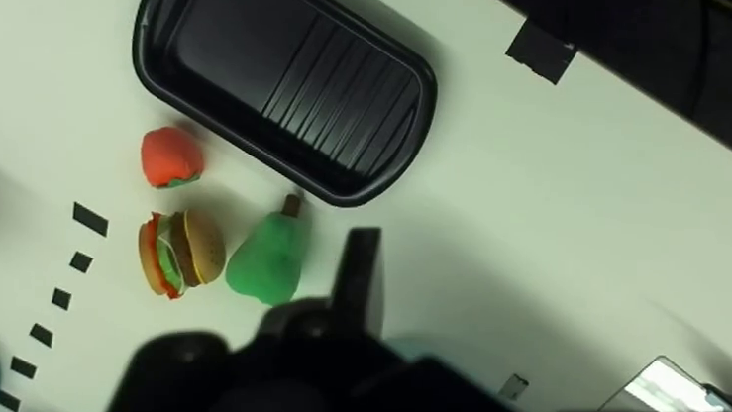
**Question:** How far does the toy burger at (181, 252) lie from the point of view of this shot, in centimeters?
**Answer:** 64.9

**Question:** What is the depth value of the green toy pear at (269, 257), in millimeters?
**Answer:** 638

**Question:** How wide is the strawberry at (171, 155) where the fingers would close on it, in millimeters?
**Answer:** 53

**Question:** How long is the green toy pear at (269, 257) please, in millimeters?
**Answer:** 100

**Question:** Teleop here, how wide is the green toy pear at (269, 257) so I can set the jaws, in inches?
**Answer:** 2.2

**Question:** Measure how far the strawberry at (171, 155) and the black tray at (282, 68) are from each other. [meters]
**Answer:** 0.124

